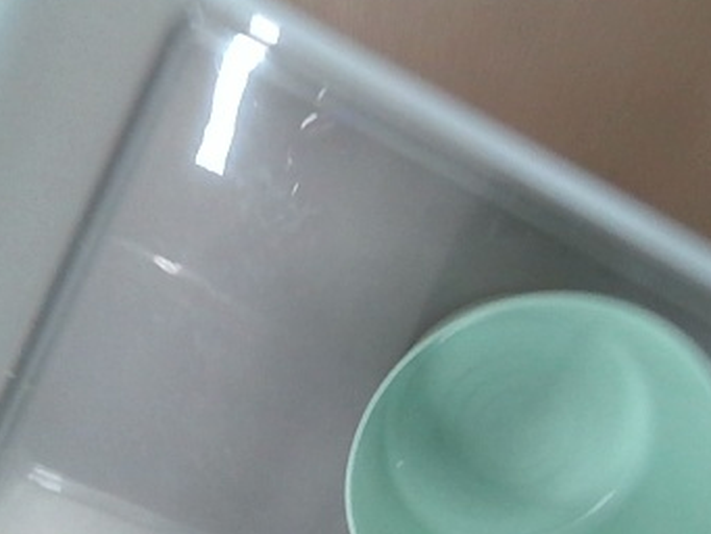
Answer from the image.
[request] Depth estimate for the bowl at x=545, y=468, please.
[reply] Approximately 10.7 inches
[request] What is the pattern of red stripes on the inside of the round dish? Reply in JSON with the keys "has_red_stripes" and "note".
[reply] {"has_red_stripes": false, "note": "The inside of the round dish is plain, with no red stripes."}
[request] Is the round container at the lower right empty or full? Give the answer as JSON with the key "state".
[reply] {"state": "empty"}
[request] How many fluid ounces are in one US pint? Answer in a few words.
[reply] 16 US fluid ounces
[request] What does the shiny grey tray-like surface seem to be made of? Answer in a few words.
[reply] Smooth, glossy plastic
